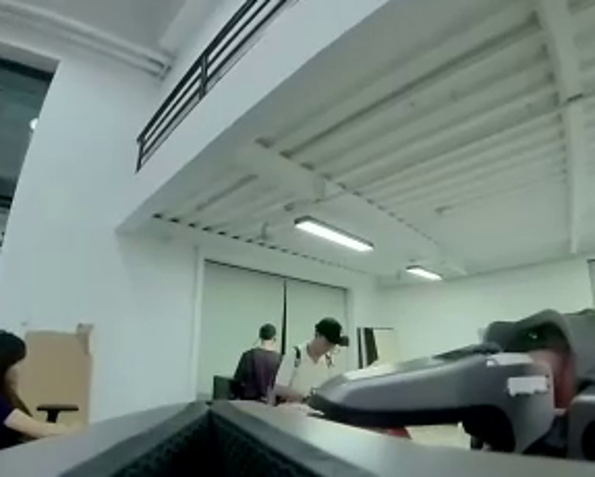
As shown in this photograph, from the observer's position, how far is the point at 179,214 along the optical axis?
11.380ft

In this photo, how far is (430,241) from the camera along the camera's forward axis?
14.466ft

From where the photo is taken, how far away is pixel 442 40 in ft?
5.042

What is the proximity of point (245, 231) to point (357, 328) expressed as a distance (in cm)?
328.3

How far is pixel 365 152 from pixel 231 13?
204.9 centimetres

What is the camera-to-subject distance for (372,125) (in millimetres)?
2181

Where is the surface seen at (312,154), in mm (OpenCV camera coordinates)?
(126, -655, 2467)

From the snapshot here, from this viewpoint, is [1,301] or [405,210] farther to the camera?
[405,210]

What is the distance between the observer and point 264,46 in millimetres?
1613

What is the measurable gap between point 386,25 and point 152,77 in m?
3.844

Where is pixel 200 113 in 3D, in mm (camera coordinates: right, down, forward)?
(-638, -884, 2013)

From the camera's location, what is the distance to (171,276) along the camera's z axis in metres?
3.513

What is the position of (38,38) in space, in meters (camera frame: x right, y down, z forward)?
(-3.056, -2.662, 2.669)

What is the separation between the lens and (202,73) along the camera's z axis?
8.059 feet

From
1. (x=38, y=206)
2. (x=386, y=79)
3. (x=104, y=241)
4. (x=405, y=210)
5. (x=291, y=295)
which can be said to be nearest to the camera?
(x=386, y=79)

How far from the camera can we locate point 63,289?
2.528m

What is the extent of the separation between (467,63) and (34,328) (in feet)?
13.095

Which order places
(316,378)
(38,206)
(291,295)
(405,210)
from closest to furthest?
(316,378) → (38,206) → (405,210) → (291,295)

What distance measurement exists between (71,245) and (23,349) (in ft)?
6.795

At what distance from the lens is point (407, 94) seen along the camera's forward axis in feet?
6.259

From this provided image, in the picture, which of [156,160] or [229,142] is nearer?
[229,142]

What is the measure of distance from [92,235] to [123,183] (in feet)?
2.513
